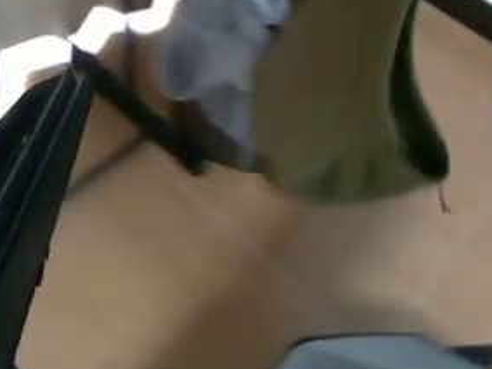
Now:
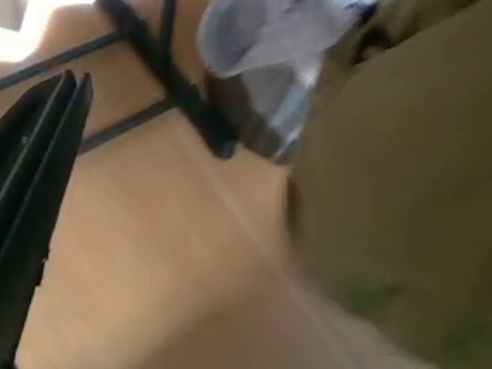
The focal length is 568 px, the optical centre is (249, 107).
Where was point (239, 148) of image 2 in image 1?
[211, 164]
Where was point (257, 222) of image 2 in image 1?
[235, 224]
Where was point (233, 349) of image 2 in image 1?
[232, 334]
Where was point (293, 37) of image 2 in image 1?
[228, 58]
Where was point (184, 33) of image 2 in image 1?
[145, 74]
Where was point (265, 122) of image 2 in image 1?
[224, 133]
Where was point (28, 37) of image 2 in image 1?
[1, 102]
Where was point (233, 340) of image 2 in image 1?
[230, 327]
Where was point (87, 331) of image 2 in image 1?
[103, 342]
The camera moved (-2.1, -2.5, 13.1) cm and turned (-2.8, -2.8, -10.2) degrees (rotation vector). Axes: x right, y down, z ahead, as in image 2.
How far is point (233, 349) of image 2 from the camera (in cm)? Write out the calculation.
In image 1: (232, 334)
Lens distortion: small
With the camera's turn undone = (232, 334) rotated by (2.8, 2.8, 10.2) degrees = (223, 298)
Parallax in y = 298 - 349 = -51 px
Pixels from centre = 298 - 107 = 191 px
Depth = (focal length * move down - pixels from centre * move ahead) / parallax = (568 * (-2.5) - 191 * 13.1) / (-51) = (-1420 - 2502.1) / (-51) = -3922.1 / (-51) = 76.9 cm
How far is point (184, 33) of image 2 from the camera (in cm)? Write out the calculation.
In image 1: (145, 74)
Lens distortion: small
With the camera's turn undone = (145, 74) rotated by (2.8, 2.8, 10.2) degrees = (183, 31)
Parallax in y = 31 - 33 = -2 px, too small to triangulate
Depth by eye ≈ 102.6 cm
